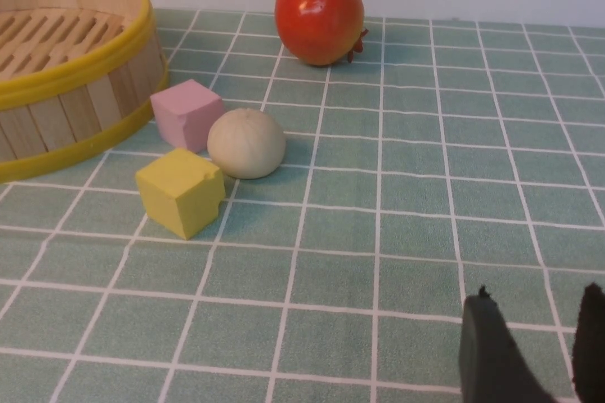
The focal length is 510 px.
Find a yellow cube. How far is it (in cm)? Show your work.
Location: (180, 181)
Edges: (161, 157), (205, 226)
Apparent size = sqrt((205 - 161)**2 + (226 - 157)**2) = 82 px
True size ~ 4.9 cm
Depth = focal length * true size / apparent size = 510 * 4.9 / 82 = 30.5 cm
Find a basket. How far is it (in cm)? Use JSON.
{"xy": [68, 70], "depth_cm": 32.4}
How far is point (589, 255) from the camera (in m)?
0.309
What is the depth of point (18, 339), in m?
0.257
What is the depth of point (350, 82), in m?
0.451
